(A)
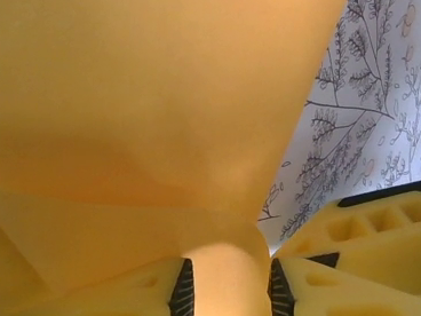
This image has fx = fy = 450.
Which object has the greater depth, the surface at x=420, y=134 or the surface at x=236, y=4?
The surface at x=420, y=134.
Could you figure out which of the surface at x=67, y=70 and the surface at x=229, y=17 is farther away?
The surface at x=229, y=17.
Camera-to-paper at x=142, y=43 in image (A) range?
84 mm.
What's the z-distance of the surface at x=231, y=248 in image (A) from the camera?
130 mm.
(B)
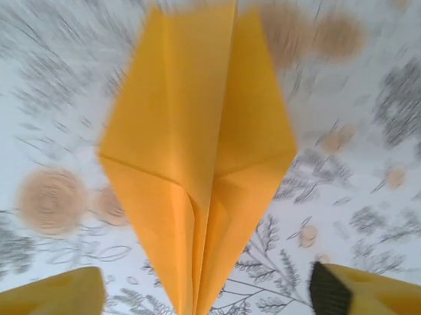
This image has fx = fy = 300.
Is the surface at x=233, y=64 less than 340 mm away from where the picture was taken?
Yes.
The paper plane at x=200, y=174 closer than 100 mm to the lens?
No.
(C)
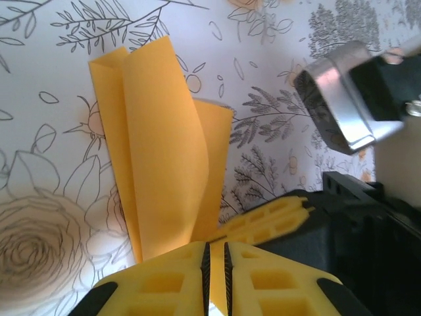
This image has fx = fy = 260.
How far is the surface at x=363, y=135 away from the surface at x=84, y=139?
109 mm.
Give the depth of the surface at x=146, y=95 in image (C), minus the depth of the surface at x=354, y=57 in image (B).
-89 mm.
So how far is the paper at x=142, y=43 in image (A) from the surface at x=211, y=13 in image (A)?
19 mm.
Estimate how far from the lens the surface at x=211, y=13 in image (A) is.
94 mm.
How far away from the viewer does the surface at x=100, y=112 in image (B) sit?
182 mm.
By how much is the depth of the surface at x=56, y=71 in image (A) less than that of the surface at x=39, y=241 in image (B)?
105 mm.
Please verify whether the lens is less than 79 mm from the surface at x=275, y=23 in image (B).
No.
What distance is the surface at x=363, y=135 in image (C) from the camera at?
100 mm.
